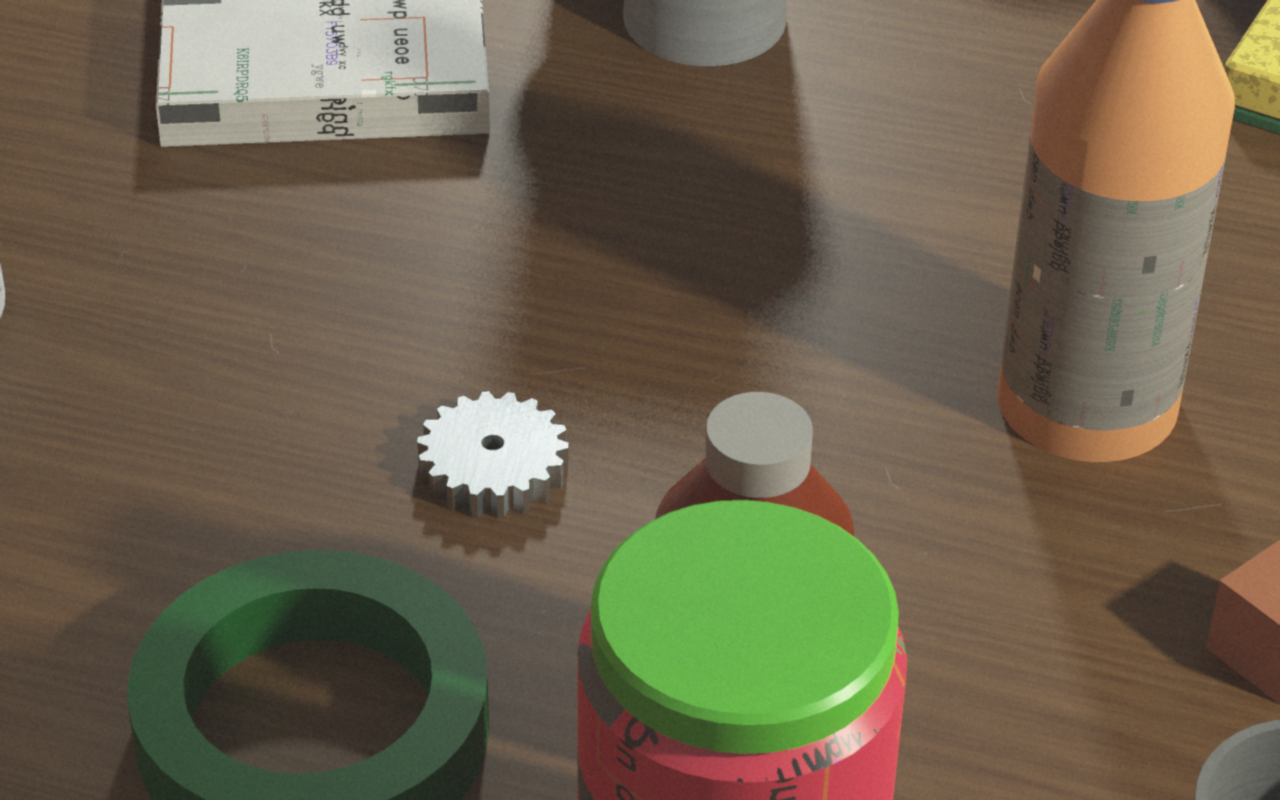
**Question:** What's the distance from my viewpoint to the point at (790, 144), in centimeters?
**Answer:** The scene depth at the point at (790, 144) is 116.7 cm.

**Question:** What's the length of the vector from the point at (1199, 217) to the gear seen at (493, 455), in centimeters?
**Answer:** In the real scene, the point at (1199, 217) and the gear seen at (493, 455) are separated by 24.6 cm, point to point.

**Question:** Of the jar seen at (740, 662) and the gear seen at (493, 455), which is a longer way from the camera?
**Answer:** Between the jar seen at (740, 662) and the gear seen at (493, 455), the greater distance from the camera belongs to the gear.

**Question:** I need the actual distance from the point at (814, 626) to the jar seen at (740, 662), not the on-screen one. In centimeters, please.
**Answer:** The vector from the point at (814, 626) to the jar seen at (740, 662) has a length of 2.3 cm.

